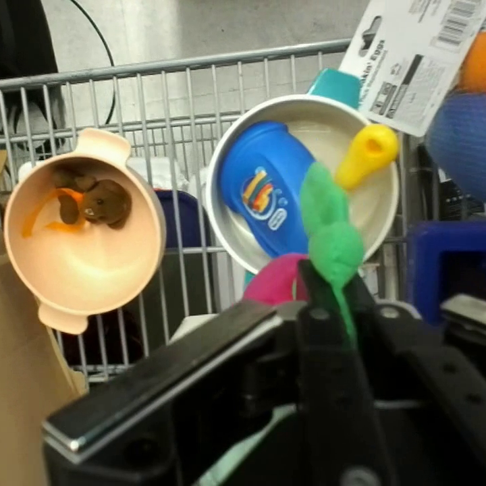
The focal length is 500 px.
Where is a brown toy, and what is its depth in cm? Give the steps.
Location: (96, 200)
Endpoints: (58, 195), (131, 202)
Size in the image = sqrt((131 - 58)^2 + (202 - 195)^2) = 73 px
True size ≈ 5.5 cm
Distance from the camera = focal length * true size / size in the image = 500 * 5.5 / 73 = 37.7 cm
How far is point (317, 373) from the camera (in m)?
0.094
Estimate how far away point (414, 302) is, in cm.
25.0
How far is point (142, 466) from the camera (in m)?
0.087
